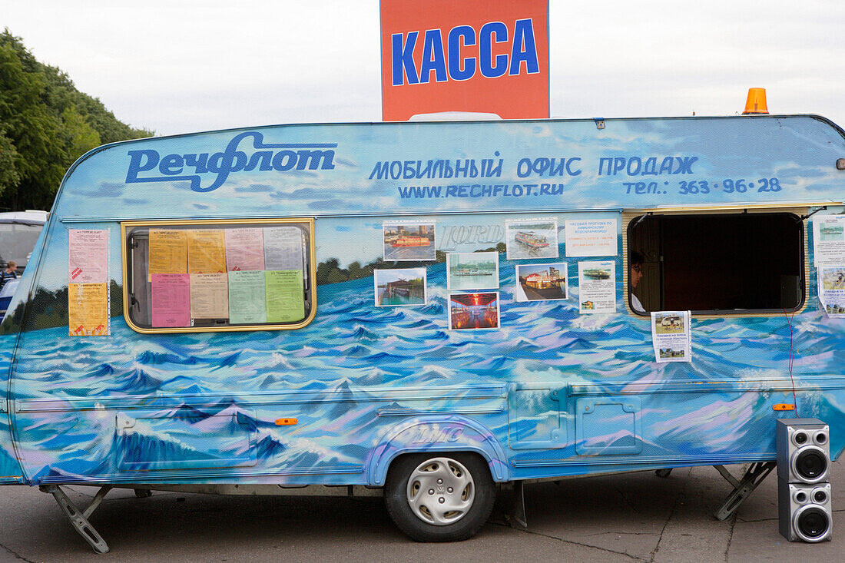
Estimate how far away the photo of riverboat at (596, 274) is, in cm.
535.5
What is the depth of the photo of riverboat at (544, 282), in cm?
534.4
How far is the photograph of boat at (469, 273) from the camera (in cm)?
531.6
